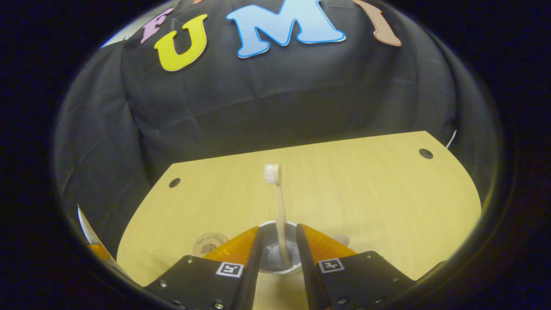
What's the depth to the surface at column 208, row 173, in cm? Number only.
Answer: 44.2
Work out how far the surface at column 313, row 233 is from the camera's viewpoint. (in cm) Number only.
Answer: 11.4
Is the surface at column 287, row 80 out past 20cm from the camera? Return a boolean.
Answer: true
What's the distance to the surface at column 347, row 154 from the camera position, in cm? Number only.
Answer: 39.6
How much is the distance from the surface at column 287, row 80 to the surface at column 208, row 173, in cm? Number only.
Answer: 42.3
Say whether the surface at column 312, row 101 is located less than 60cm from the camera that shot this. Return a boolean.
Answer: true
